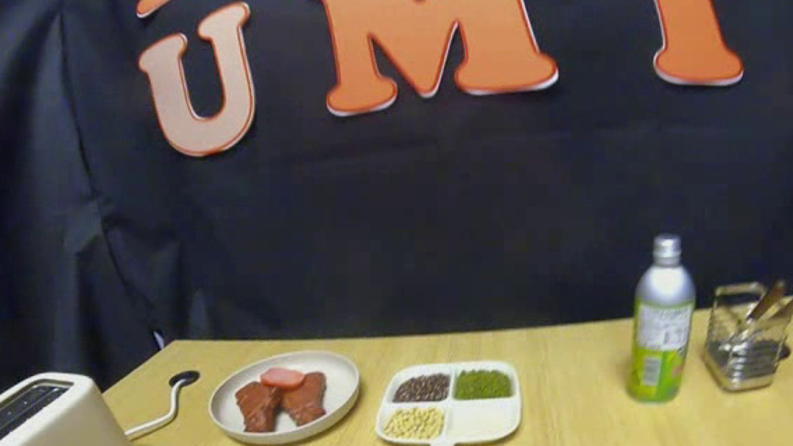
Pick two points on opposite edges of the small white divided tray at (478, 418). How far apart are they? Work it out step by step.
Real span ≈ 15.8 cm
Opposite edges: (377, 416), (520, 406)
Span in the image = √((520 - 377)² + (416 - 406)²) = 143 px
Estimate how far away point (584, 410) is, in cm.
44.3
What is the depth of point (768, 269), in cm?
55.8
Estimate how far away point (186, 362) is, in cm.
74.6
